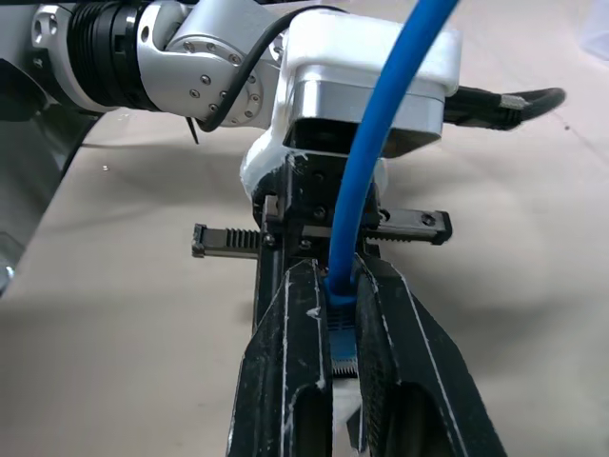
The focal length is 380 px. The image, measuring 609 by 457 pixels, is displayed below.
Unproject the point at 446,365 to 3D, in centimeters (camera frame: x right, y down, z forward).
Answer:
(2.4, 2.3, 6.2)

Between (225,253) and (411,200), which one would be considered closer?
(225,253)

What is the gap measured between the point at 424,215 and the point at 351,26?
82mm

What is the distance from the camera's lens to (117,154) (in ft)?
0.915

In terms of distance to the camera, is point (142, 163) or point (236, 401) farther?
point (142, 163)

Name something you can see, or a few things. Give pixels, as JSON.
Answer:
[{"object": "blue cable", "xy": [382, 142]}]

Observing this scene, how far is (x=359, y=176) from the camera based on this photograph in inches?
2.93

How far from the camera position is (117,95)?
201 mm

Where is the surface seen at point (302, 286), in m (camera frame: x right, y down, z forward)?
(0.000, 0.012, 0.076)

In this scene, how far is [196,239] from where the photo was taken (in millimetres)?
148

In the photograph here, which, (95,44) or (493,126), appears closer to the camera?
(493,126)

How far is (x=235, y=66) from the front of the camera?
0.578 ft

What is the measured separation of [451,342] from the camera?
0.215 feet

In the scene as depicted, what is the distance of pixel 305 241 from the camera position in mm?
126

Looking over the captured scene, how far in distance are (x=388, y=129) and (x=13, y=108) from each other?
0.769 ft

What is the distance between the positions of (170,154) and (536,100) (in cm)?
22.7

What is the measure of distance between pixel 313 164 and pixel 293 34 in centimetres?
4.1

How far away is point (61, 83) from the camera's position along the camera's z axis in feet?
0.657
